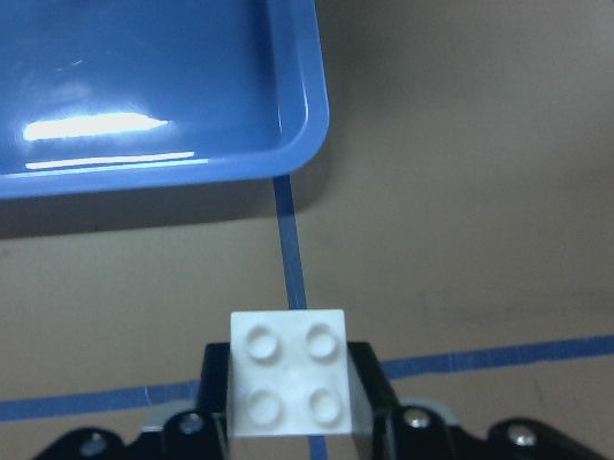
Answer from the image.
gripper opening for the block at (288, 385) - 3.1 centimeters
